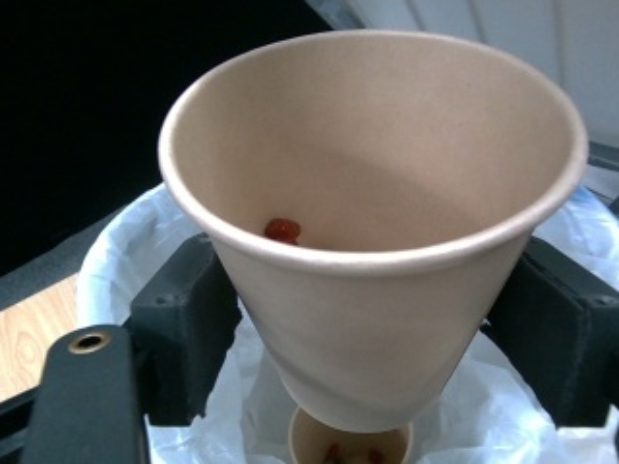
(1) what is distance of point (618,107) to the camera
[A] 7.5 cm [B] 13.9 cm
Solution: [B] 13.9 cm
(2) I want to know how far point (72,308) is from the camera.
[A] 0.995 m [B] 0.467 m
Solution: [B] 0.467 m
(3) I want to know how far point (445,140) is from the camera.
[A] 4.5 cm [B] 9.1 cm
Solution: [B] 9.1 cm
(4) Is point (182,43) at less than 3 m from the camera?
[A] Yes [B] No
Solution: [A] Yes
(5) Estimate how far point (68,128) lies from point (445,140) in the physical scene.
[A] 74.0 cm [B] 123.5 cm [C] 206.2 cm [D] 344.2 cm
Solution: [B] 123.5 cm
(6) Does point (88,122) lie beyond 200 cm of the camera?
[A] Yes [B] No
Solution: [B] No
